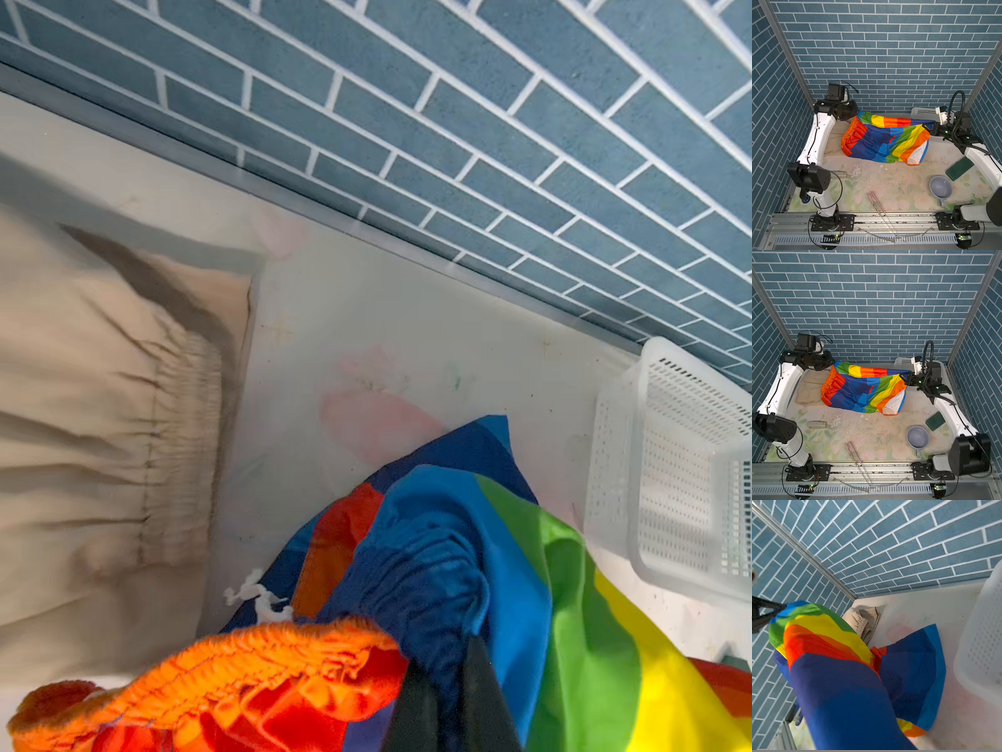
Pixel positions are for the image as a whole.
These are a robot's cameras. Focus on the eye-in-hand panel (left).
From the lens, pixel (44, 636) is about 31.4 centimeters away.
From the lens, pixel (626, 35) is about 25.7 centimeters away.
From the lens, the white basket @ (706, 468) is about 60.5 centimeters away.
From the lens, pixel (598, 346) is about 57.8 centimeters away.
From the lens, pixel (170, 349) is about 36.8 centimeters away.
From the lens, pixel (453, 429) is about 46.3 centimeters away.
